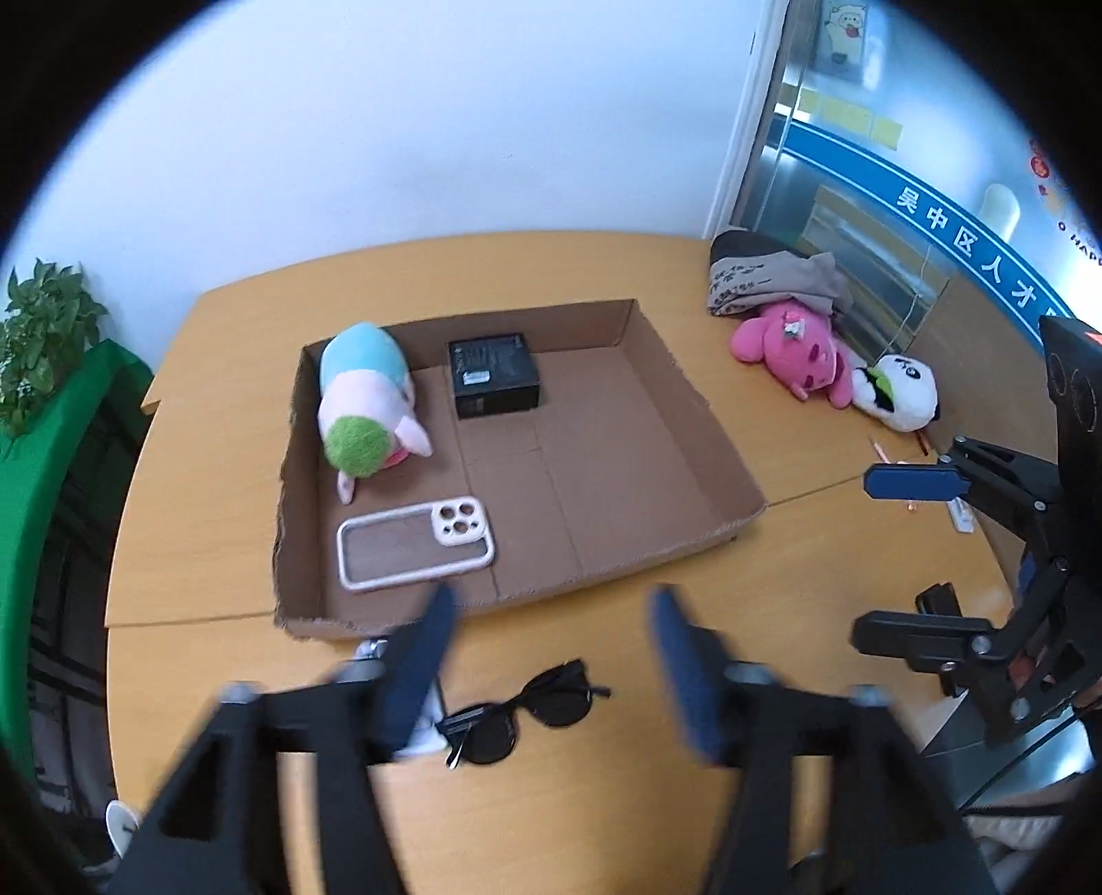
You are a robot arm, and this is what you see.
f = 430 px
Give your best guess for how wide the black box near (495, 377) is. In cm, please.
9.9 centimetres
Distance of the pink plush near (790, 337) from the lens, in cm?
55.1 centimetres
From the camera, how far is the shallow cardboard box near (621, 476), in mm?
471 millimetres
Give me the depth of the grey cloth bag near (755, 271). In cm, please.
65.3 centimetres
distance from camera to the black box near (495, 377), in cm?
47.4 centimetres
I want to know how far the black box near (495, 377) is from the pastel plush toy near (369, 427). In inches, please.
6.6 inches
